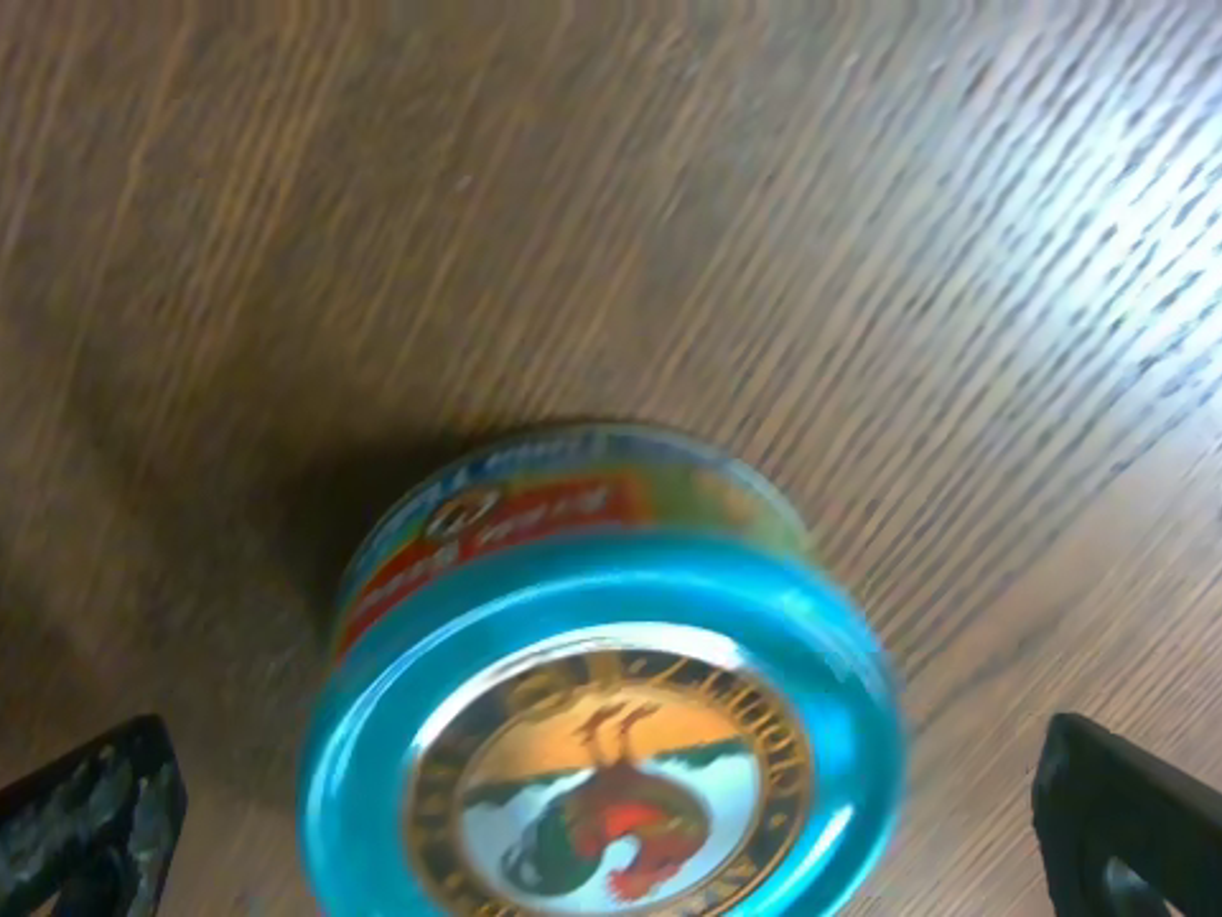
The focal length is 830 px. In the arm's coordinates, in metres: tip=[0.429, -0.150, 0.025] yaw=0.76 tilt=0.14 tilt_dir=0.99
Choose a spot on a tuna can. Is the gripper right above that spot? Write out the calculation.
Tuna can: pixel (607, 739)
Where the gripper would land: (611, 757)
Error right in the picture ≈ -0.001 m
Error up in the picture ≈ 0.002 m
Picture right, in the arm's axes = (cos(yaw), sin(yaw)) = (cos(0.76), sin(0.76)) = (0.725, 0.689)
Picture up, in the arm's axes = (-sin(yaw), cos(yaw)) = (-0.689, 0.725)
Move = error right × picture right + error up × picture up = -0.001 × (0.725, 0.689) + 0.002 × (-0.689, 0.725) = (-0.002, 0.001) m
Target = tip + move = (0.429, -0.150) + (-0.002, 0.001) = (0.427, -0.149) m
Distance to move = √((-0.002)² + 0.001²) = 0.002 m
Lined up (within 0.02 m)? 0.002 < 0.02, so yes
